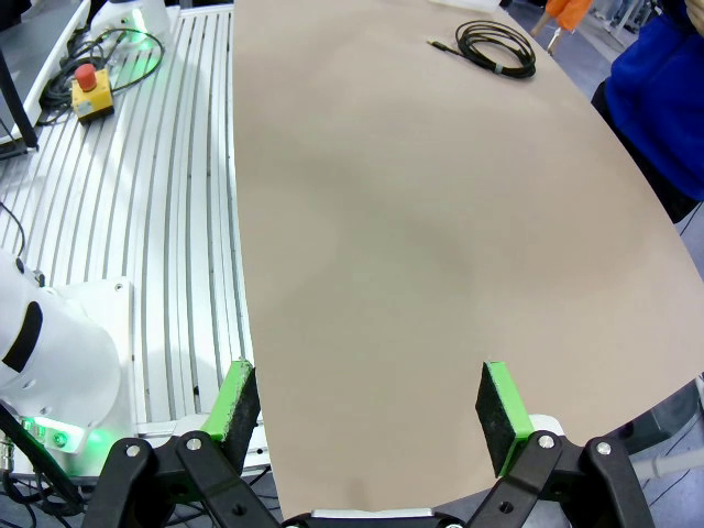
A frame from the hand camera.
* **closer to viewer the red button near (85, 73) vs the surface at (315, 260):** the surface at (315, 260)
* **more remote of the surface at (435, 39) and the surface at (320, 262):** the surface at (435, 39)
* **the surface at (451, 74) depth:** 52.7 centimetres
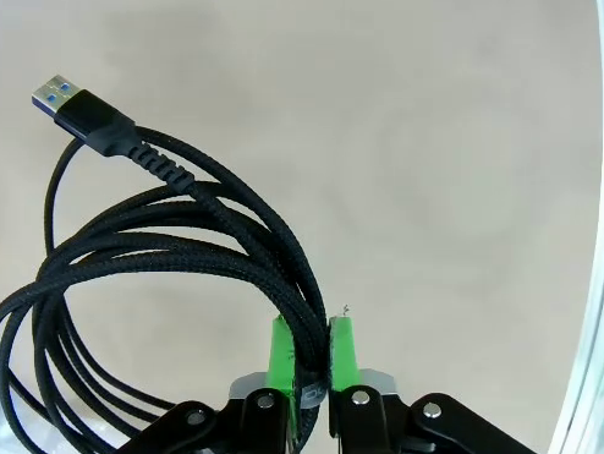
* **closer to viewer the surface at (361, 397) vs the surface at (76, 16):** the surface at (361, 397)
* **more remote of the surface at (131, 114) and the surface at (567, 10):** the surface at (131, 114)
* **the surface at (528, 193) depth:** 28.9 centimetres
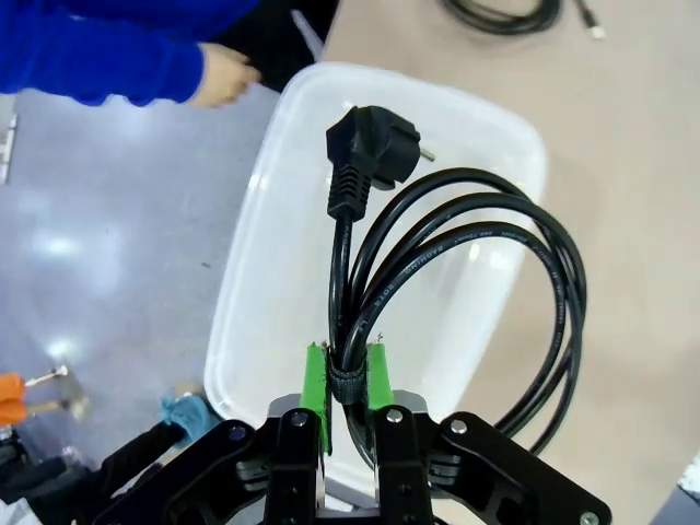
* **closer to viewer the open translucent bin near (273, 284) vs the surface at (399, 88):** the surface at (399, 88)
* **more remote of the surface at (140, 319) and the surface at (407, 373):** the surface at (140, 319)
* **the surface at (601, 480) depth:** 36.1 centimetres
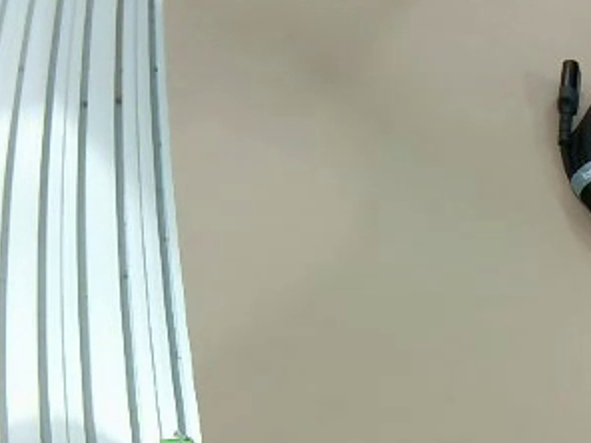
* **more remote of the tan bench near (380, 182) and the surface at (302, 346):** the tan bench near (380, 182)
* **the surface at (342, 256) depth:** 34.5 centimetres
